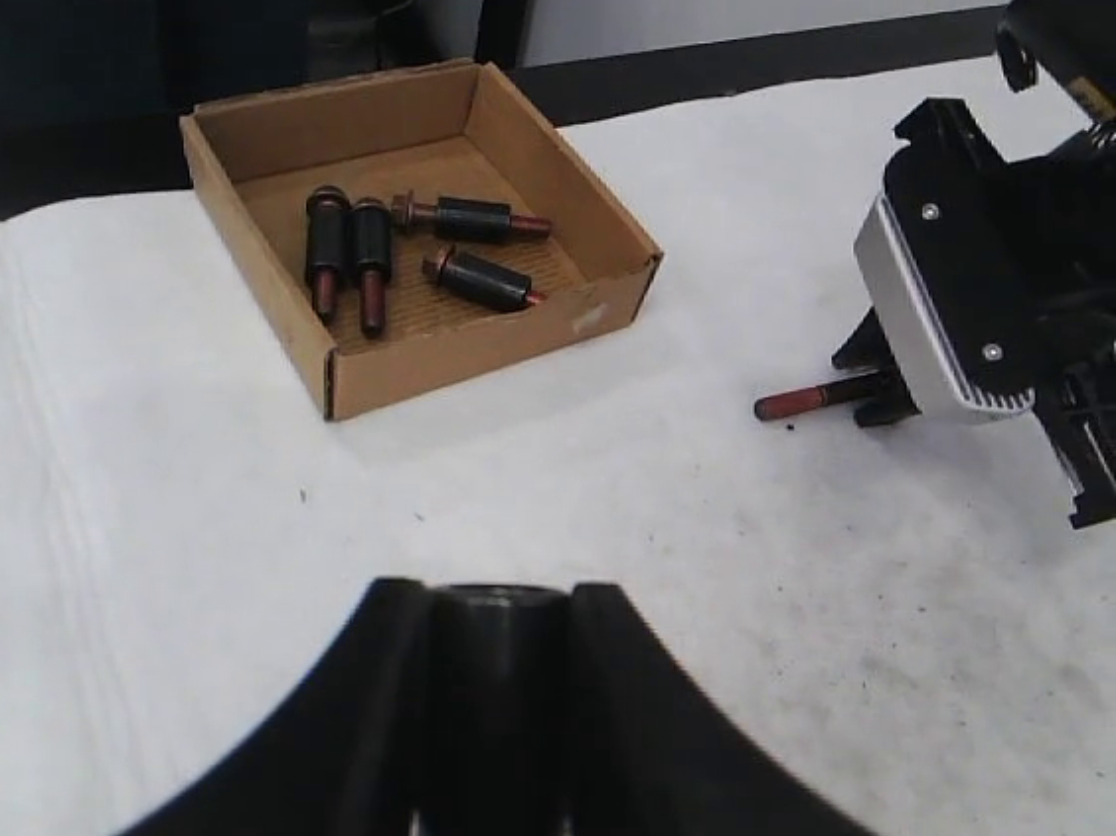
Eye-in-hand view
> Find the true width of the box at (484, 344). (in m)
Close to 0.160 m.
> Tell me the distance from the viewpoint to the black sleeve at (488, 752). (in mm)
The black sleeve at (488, 752) sits about 108 mm away.
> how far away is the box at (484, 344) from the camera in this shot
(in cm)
38.4 cm from the camera.
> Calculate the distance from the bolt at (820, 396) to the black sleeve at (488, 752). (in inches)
Around 13.2 in, point to point.
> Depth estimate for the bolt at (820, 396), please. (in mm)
Roughly 411 mm.
